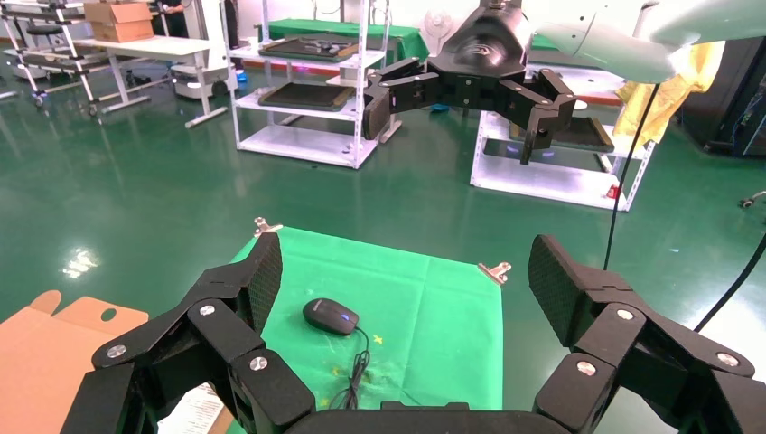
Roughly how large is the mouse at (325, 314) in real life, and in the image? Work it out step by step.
Physical span ≈ 10.2 cm
Edges: (306, 304), (354, 329)
Span in the image = √((354 - 306)² + (329 - 304)²) = 54 px
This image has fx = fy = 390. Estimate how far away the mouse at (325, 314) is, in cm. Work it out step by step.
Distance = focal length · physical span / span in the image = 390 · 10.2 / 54 = 73.7 cm
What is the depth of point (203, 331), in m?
0.10
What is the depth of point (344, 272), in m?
0.87
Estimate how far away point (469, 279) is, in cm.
87.3
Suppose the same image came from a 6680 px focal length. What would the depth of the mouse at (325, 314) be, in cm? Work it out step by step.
Distance = focal length · physical span / span in the image = 6680 · 10.2 / 54 = 1261.8 cm
